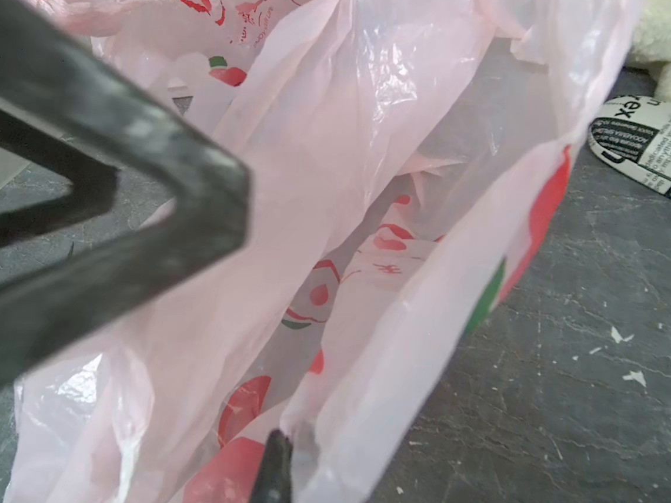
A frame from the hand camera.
- What's the distance between the surface at (659, 61) and the surface at (540, 434)?
- 29 cm or so.
- How much distance separates the camera from the surface at (659, 61)?
- Approximately 33 cm.
- Camera-to-surface at (651, 235) range?
- Close to 30 cm.
